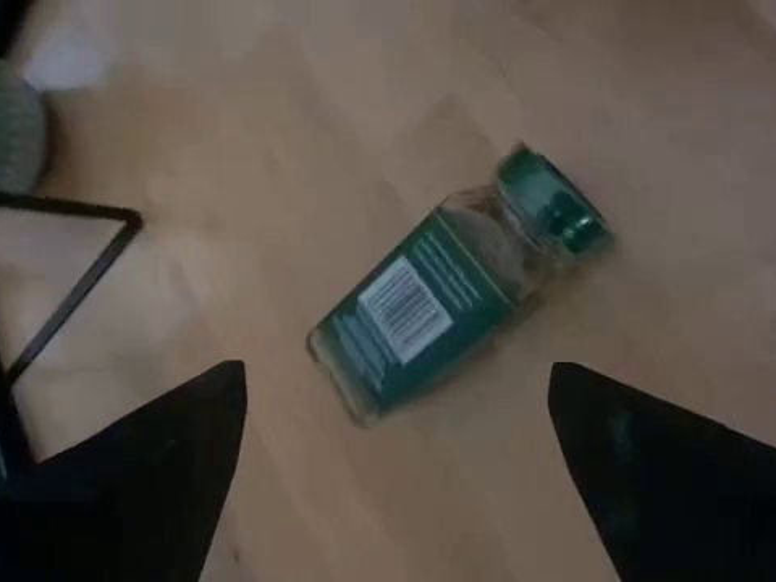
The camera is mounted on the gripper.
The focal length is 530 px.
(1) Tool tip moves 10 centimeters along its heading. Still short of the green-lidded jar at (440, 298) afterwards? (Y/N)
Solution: N.
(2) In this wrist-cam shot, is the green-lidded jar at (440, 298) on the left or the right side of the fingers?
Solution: I'd say right.
